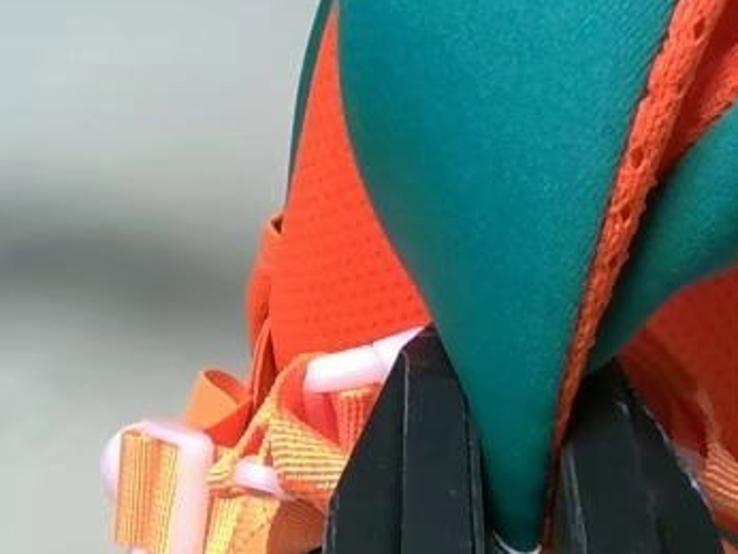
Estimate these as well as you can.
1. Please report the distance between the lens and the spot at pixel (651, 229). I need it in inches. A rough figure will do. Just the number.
3
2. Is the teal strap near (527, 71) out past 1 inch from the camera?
yep
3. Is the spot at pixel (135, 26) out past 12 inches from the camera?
yep
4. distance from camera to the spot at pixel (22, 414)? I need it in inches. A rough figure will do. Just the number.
13
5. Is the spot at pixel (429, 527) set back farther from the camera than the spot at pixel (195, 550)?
nope
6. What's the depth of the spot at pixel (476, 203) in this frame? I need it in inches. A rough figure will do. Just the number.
3
